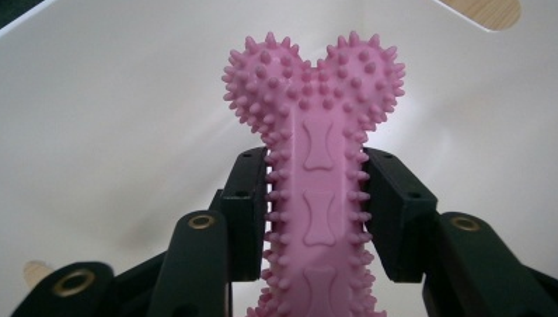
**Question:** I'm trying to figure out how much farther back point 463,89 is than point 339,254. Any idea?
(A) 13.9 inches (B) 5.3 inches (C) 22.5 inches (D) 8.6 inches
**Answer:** B

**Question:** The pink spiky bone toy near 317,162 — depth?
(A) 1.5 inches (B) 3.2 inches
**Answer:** B

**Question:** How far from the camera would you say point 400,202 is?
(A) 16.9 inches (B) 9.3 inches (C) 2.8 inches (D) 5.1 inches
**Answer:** C

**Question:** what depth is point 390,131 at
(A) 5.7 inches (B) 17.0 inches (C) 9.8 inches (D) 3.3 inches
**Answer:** C

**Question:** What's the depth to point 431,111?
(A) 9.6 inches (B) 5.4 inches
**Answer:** A

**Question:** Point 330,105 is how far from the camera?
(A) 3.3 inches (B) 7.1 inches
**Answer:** A

